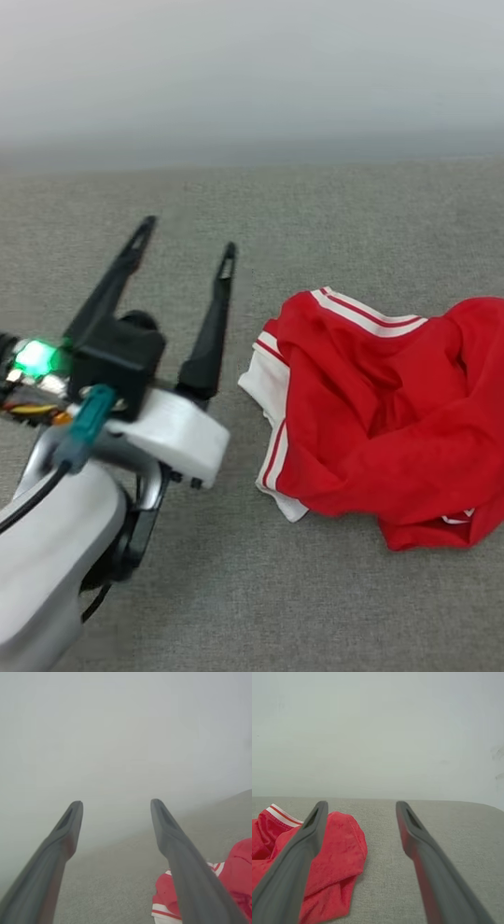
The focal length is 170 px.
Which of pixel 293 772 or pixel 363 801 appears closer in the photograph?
pixel 363 801

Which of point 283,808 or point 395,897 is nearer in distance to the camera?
point 395,897

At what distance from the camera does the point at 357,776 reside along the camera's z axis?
24.56 inches

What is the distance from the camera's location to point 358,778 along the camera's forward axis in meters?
0.63

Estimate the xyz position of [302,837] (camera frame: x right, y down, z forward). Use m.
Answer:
(-0.036, 0.019, 0.078)

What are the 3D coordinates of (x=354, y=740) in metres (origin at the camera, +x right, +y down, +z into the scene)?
(-0.080, -0.194, 0.570)

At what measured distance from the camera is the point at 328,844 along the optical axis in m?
0.22

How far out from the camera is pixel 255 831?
23.3 cm

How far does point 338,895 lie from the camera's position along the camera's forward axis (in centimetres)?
19.9

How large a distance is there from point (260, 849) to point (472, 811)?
1.491 feet

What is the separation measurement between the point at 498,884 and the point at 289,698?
0.68 m

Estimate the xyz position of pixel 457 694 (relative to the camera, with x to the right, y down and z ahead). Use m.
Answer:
(0.235, -0.307, 0.523)

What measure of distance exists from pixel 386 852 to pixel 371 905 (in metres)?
0.09

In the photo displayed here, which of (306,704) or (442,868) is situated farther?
(306,704)

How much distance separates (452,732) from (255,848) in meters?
0.60

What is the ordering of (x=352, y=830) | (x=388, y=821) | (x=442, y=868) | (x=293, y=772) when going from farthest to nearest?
(x=293, y=772), (x=388, y=821), (x=352, y=830), (x=442, y=868)

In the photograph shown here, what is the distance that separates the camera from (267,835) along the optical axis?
0.792 feet

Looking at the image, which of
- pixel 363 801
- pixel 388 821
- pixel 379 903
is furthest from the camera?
pixel 363 801

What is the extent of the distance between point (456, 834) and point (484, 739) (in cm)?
39.3

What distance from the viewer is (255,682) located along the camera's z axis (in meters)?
0.48

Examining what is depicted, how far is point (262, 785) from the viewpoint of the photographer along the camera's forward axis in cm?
63.2

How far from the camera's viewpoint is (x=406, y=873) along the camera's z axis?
0.26m

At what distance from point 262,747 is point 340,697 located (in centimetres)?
33.2
